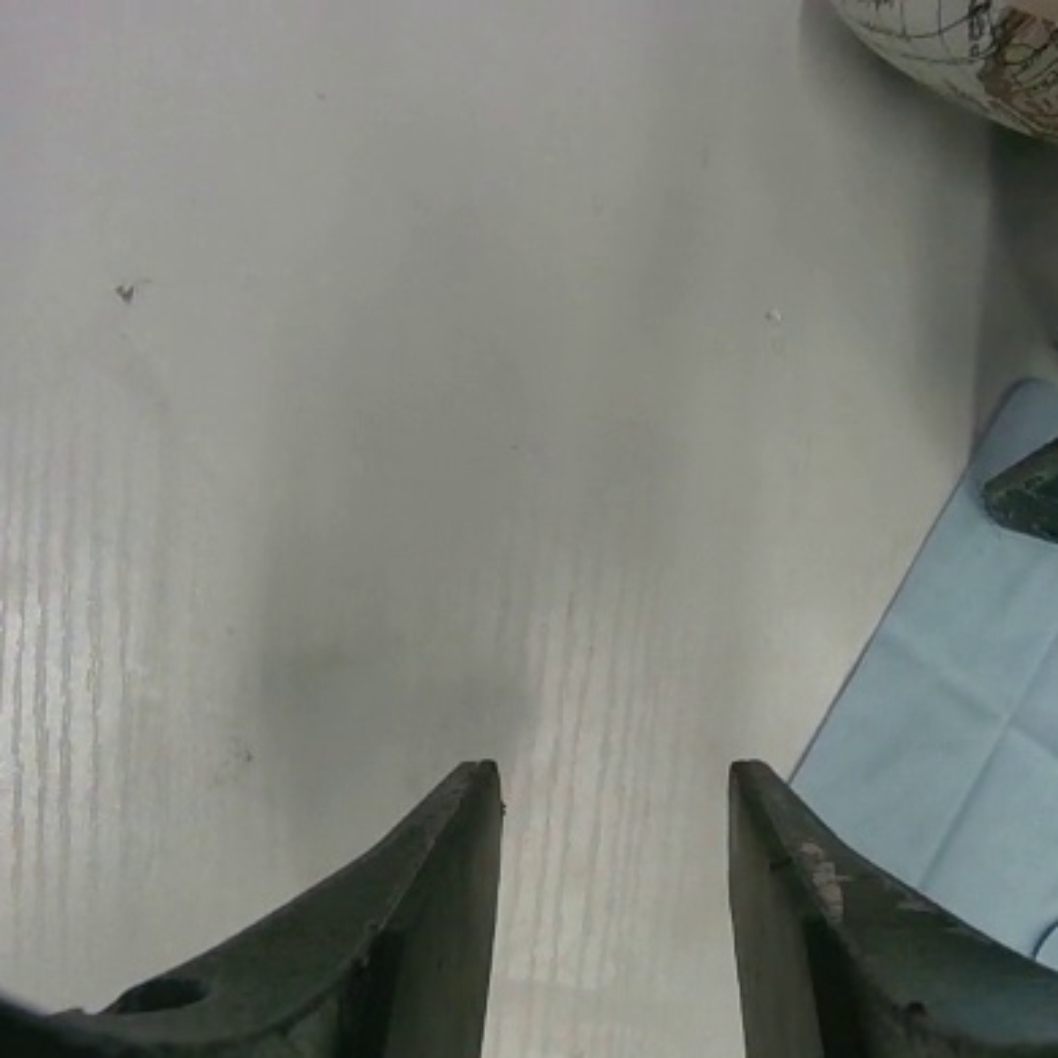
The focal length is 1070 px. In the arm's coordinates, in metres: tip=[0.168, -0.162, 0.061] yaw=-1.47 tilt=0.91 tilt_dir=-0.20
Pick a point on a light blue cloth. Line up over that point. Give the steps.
Light blue cloth: at (1053, 746)
Where the gripper would land: (516, 748)
Offset right in the picture ≈ 0.124 m
Offset up in the picture ≈ -0.006 m
Picture right, in the arm's axes = (cos(yaw), sin(yaw)) = (cos(-1.47), sin(-1.47)) = (0.101, -0.995)
Picture up, in the arm's axes = (-sin(yaw), cos(yaw)) = (0.995, 0.101)
Move = offset right × picture right + offset up × picture up = 0.124 × (0.101, -0.995) + (-0.006) × (0.995, 0.101) = (0.007, -0.124) m
New position = tip + move = (0.168, -0.162) + (0.007, -0.124) = (0.175, -0.286) m
Distance to move = √(0.007² + (-0.124)²) = 0.124 m
Lined up already (within 0.02 m)? 0.124 ≥ 0.02, so no
